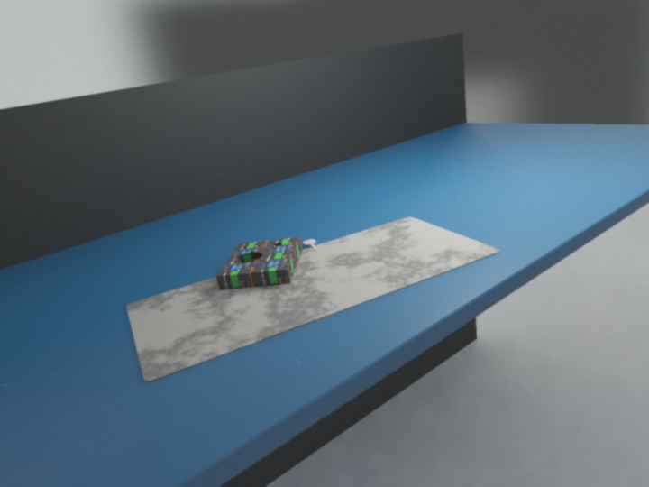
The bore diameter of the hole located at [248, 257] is 4.7 cm.
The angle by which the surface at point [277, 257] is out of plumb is 90 degrees.
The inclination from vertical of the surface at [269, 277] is 0 degrees.
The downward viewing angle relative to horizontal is 21 degrees.
